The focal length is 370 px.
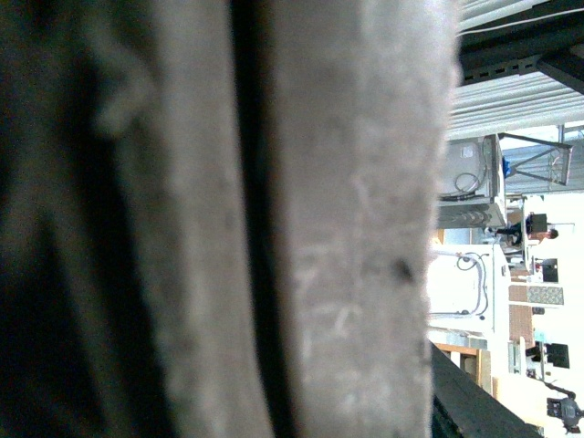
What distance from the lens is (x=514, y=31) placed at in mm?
582

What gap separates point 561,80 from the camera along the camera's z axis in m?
0.556

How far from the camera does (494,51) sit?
596 millimetres

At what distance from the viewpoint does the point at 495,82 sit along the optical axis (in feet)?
2.047

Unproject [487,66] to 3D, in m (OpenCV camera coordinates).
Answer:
(0.330, -0.264, 0.607)

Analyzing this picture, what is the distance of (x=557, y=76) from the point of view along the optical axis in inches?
21.93

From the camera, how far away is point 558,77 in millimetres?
557

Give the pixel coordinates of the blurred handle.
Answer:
(347, 228)

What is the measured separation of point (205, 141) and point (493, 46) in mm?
705

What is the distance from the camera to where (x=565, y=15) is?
0.551 meters

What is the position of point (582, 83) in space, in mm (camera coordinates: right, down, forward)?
(433, -208, 537)

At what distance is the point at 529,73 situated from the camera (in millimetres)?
585
